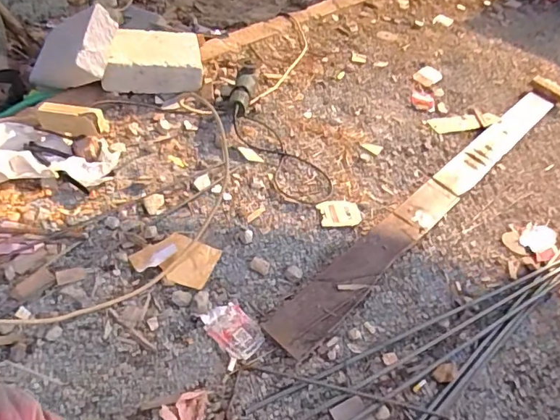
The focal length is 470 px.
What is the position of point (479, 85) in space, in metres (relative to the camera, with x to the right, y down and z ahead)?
(0.638, -0.399, 1.514)

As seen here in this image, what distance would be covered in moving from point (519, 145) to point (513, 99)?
0.21 m

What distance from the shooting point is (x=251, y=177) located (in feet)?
3.63

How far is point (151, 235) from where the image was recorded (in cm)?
93.6

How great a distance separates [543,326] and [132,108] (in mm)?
1059

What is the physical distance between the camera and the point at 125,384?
0.75 metres

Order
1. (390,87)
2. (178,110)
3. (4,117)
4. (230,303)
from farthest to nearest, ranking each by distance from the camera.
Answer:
1. (390,87)
2. (178,110)
3. (4,117)
4. (230,303)

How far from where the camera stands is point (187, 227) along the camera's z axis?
96.6 cm

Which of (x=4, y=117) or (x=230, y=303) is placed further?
(x=4, y=117)

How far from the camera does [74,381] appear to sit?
73.2cm

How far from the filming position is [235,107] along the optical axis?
1.20 m

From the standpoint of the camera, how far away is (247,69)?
129.9 centimetres

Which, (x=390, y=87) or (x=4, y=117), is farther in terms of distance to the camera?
(x=390, y=87)

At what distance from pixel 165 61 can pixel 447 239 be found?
0.82 m

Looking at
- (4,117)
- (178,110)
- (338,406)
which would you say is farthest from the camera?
(178,110)

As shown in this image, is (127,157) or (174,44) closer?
(127,157)

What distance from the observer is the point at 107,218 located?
0.95 metres

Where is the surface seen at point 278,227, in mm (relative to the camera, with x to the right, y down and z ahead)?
(-4, 39, 1022)

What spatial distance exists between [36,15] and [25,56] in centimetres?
14.6

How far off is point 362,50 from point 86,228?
1104mm

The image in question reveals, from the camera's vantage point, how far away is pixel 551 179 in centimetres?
127.1

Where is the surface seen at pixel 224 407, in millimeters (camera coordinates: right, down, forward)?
(-89, 315, 745)

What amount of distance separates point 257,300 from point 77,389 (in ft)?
1.12
